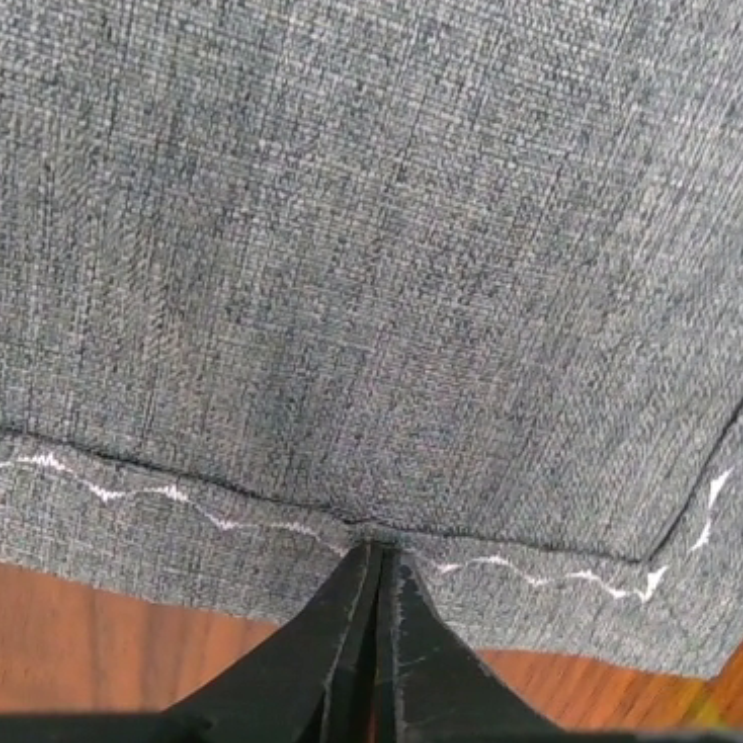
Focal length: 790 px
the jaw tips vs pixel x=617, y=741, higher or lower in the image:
higher
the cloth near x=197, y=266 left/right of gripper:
left
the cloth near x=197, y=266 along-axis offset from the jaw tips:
1.7 centimetres
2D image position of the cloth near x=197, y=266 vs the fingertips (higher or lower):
higher
